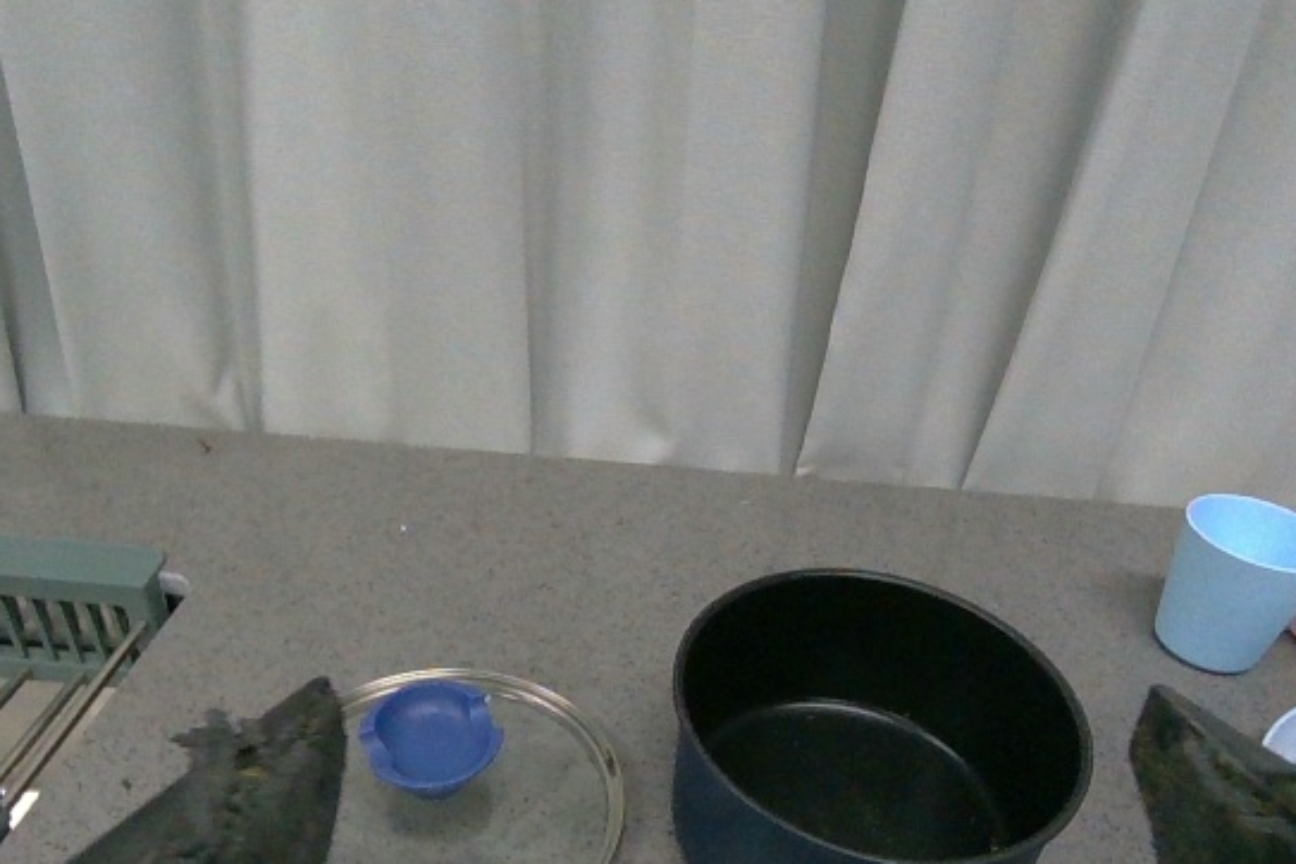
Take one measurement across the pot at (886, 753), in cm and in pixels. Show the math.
True size ≈ 14.9 cm
Edges: (677, 832), (1054, 835)
Apparent size = √((1054 − 677)² + (835 − 832)²) = 377 px
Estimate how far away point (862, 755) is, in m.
0.47
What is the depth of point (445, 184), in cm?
60.6
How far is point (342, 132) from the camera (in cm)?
59.5
